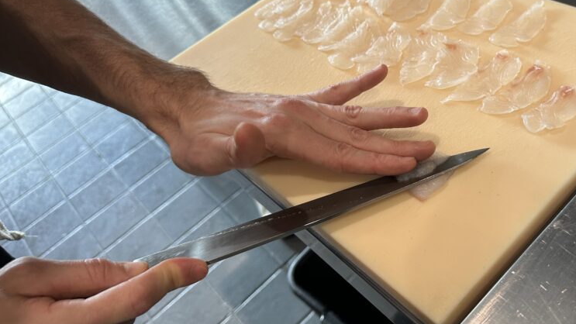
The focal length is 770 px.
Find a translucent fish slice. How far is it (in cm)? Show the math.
Pixel: (488, 78)
Endpoints: (443, 102), (519, 59)
Size in the image = √((519 − 443)² + (102 − 59)²) = 87 px
True size ≈ 7.6 cm
Depth = focal length × true size / size in the image = 770 × 7.6 / 87 = 67.3 cm
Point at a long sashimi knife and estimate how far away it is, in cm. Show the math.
Pixel: (300, 215)
Endpoints: (150, 265), (486, 149)
Size in the image = √((486 − 150)² + (265 − 149)²) = 355 px
True size ≈ 28.0 cm
Depth = focal length × true size / size in the image = 770 × 28.0 / 355 = 60.7 cm
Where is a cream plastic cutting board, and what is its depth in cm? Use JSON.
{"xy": [484, 188], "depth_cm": 60.3}
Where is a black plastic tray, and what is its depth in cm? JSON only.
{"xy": [353, 318], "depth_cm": 84.3}
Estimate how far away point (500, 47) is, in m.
0.700
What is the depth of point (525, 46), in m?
0.690
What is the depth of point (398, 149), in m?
0.619
